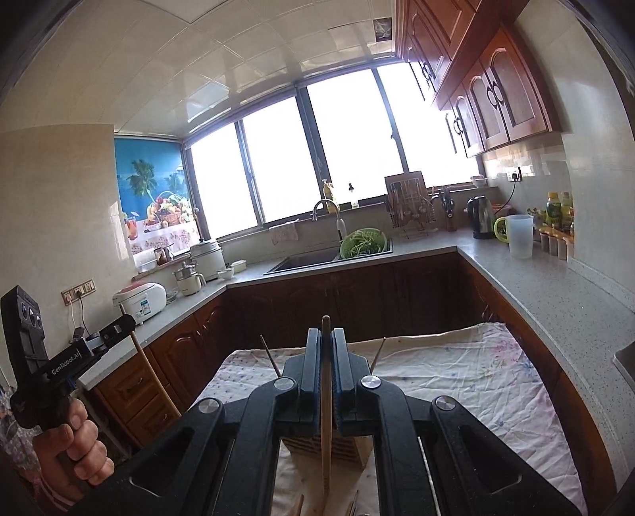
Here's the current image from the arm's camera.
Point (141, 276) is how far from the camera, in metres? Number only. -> 1.401
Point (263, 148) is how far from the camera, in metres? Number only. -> 1.968
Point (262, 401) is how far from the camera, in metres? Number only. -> 0.069
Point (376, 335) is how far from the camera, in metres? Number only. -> 1.400
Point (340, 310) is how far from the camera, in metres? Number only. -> 1.401
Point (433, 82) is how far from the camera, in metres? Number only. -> 0.999
